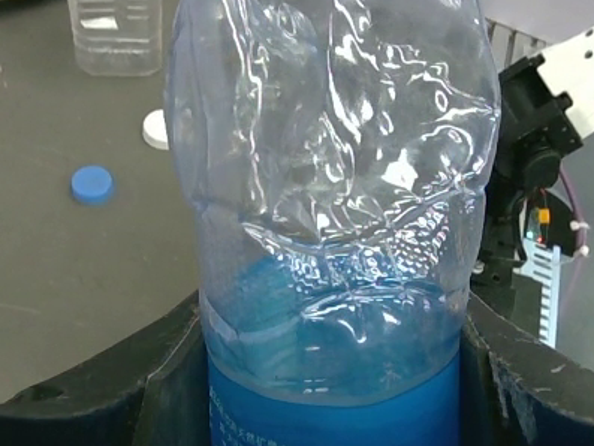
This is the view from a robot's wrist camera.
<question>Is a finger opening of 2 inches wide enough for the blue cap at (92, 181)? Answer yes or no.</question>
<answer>yes</answer>
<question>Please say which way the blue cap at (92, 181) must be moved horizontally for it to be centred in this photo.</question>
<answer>right</answer>
